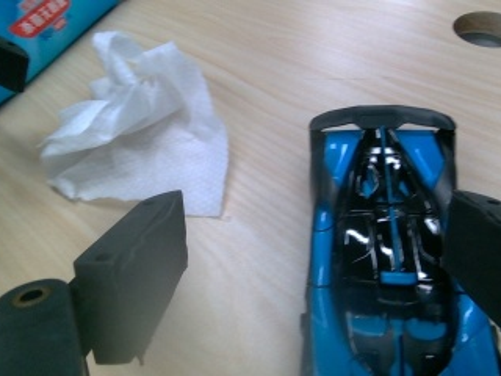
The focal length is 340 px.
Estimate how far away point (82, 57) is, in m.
0.285
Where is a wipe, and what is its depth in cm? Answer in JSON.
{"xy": [136, 146], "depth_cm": 21.0}
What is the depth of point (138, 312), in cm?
6.1
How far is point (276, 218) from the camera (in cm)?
17.5
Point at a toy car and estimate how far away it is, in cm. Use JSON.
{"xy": [393, 323], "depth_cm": 11.7}
